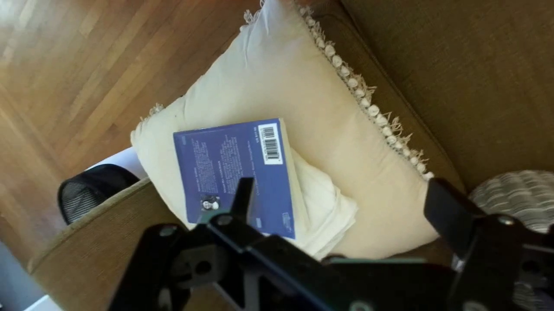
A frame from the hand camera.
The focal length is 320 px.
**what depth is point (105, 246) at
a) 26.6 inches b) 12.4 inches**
a

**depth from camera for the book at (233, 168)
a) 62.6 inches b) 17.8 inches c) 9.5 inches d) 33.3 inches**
b

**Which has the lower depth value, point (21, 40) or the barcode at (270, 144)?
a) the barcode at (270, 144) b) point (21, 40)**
a

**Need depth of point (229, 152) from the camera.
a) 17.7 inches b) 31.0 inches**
a

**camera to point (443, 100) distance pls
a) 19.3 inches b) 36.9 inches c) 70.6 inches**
a

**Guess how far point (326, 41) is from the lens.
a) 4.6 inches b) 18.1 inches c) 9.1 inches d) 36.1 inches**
b

